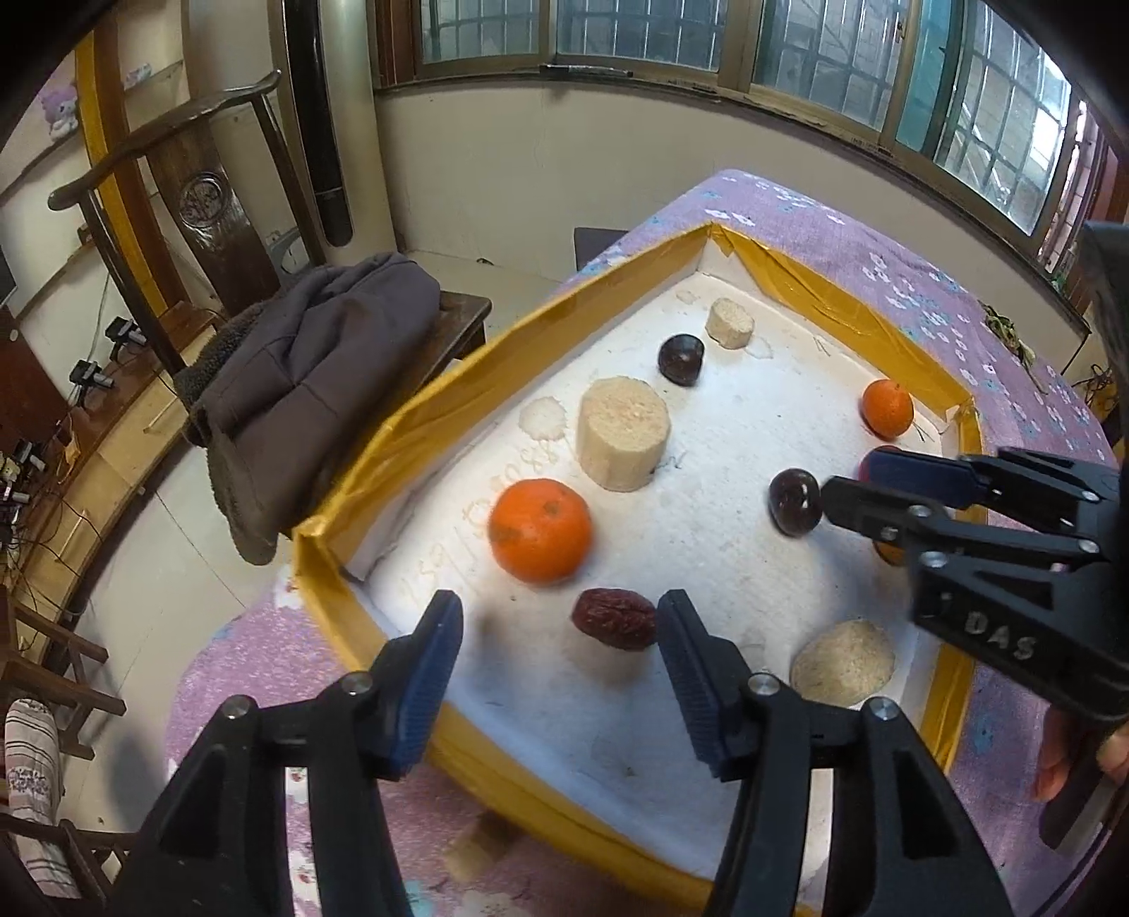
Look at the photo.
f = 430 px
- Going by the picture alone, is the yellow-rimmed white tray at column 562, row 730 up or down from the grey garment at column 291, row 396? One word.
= down
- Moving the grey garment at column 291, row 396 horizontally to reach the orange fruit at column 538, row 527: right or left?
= right
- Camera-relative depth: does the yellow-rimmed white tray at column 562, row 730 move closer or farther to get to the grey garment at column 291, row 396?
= farther
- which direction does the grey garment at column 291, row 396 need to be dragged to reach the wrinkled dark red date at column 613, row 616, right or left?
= right
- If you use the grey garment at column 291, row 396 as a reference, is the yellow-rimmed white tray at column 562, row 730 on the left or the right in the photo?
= right
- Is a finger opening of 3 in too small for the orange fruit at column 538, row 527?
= no
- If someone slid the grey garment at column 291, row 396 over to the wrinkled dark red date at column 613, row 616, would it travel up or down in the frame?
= down
